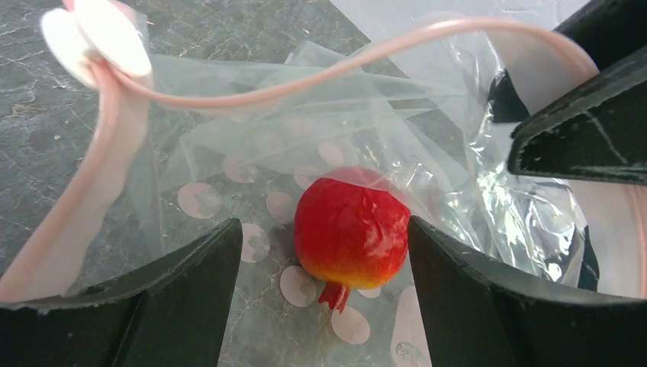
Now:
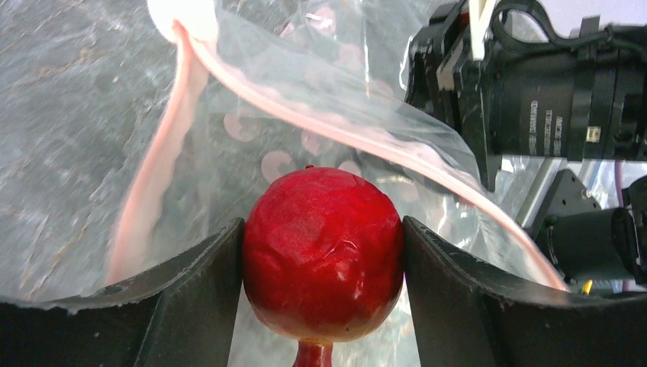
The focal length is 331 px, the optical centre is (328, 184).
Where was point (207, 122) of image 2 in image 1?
[168, 185]
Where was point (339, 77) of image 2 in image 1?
[301, 146]
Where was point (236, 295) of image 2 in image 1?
on the gripper
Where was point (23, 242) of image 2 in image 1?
out of view
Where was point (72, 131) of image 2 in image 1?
out of view
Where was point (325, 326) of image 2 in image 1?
moved
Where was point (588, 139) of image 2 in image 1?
moved
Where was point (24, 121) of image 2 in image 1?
out of view
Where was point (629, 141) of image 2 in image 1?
moved
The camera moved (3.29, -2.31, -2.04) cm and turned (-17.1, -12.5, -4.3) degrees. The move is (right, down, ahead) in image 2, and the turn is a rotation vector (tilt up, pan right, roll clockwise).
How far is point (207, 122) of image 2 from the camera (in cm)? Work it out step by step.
Match in image 1: (168, 185)
Lens distortion: small
With the camera's turn undone = (168, 185) rotated by (17.1, 12.5, 4.3) degrees = (249, 78)
Disparity in y = 78 − 122 = -44 px
Pixels from centre = 78 − 184 = -106 px
Depth = (focal length × move down − pixels from centre × move ahead) / disparity = (331 × (-2.31) − (-106) × (-2.04)) / (-44) = (-764.61 − 216.24) / (-44) = -980.85 / (-44) = 22.3 cm
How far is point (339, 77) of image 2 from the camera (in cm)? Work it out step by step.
Match in image 1: (301, 146)
Lens distortion: small
With the camera's turn undone = (301, 146) rotated by (17.1, 12.5, 4.3) degrees = (382, 39)
Disparity in x = 382 − 339 = 43 px
Pixels from centre = 382 − 328 = 54 px
Depth = (focal length × move right − pixels from centre × move ahead) / disparity = (331 × 3.29 − 54 × (-2.04)) / 43 = (1088.99 − (-110.16)) / 43 = 1199.15 / 43 = 27.9 cm
